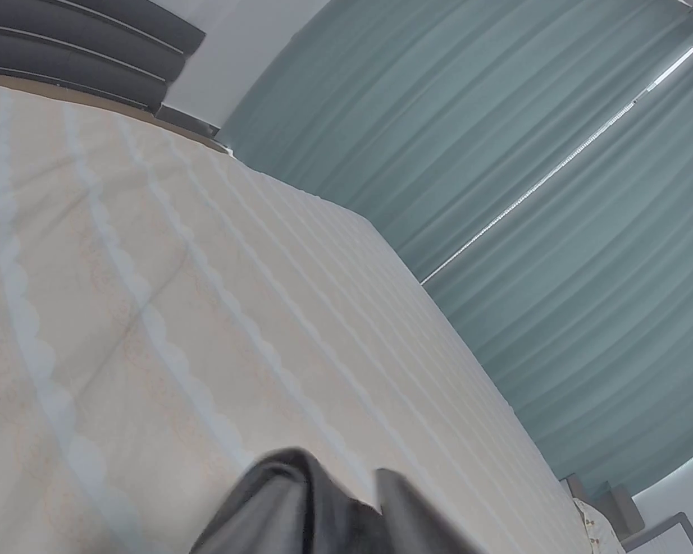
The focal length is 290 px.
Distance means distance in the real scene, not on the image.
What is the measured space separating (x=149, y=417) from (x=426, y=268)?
51.29 inches

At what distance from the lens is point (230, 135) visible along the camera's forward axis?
180.3cm

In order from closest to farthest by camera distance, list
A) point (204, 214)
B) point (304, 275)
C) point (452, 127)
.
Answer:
point (204, 214)
point (304, 275)
point (452, 127)

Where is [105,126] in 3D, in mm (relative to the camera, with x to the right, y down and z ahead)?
(-277, -188, 266)

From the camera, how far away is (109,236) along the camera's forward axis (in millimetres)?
181

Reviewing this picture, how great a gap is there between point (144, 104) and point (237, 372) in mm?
1938

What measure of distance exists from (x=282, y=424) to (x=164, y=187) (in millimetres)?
269

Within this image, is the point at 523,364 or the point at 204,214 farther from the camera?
the point at 523,364

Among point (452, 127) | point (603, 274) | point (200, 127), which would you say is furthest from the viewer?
point (200, 127)

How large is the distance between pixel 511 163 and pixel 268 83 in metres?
1.497

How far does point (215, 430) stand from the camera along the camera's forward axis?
0.145 meters

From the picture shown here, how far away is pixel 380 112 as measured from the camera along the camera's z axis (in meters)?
1.409

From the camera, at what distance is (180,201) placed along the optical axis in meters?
0.284

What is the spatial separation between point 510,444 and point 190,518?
0.746 meters

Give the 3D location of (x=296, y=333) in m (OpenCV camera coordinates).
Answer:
(-0.049, 0.054, 0.275)

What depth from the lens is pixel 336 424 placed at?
0.729ft

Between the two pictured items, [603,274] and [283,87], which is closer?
[603,274]

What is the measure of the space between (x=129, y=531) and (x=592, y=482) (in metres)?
1.907

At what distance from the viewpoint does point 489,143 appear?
1209mm

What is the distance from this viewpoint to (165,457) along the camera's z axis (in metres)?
0.112

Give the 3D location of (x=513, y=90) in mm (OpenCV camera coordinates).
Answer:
(764, -897, 1150)

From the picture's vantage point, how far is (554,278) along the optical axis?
111.5cm

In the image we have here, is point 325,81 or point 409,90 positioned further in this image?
point 325,81
